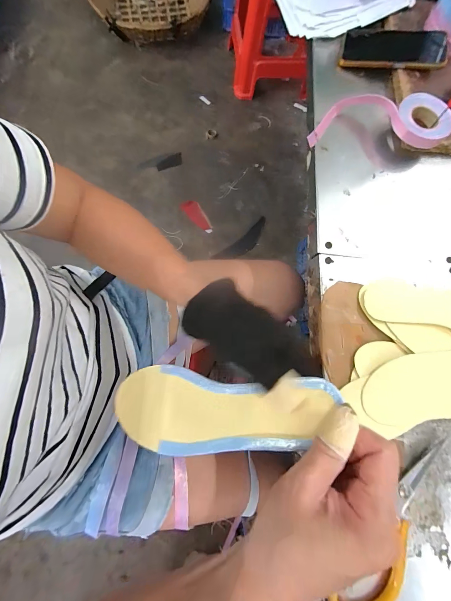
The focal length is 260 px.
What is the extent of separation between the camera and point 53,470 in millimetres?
306

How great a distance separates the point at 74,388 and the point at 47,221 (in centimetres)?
17.6

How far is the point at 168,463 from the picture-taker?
404 millimetres

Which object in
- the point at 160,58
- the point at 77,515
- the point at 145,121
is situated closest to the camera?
the point at 77,515

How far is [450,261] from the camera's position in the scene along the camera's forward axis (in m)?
0.341

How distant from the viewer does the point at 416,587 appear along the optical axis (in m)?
0.282

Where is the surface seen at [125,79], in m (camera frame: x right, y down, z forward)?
(-0.521, -1.189, 1.317)

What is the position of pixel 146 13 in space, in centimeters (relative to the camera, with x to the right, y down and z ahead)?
(-42.3, -157.1, 129.9)

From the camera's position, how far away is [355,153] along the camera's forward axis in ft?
1.213

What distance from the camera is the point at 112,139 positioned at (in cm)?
134.2

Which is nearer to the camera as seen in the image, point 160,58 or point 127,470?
point 127,470

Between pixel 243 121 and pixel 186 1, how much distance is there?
2.886 feet

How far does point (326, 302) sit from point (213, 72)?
1.522 meters

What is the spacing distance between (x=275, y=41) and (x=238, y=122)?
572 mm

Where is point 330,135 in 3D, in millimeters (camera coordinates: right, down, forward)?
(165, -259, 373)

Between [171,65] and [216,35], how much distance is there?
12.49 inches

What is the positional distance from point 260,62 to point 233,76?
0.214 metres

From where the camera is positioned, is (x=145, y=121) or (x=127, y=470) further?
(x=145, y=121)

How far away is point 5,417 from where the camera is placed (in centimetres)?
18.1

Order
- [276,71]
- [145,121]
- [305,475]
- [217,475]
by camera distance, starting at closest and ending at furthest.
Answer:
[305,475] < [217,475] < [276,71] < [145,121]

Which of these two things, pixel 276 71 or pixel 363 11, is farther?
pixel 276 71

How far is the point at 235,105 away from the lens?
1239 millimetres

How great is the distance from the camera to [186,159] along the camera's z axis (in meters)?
1.167
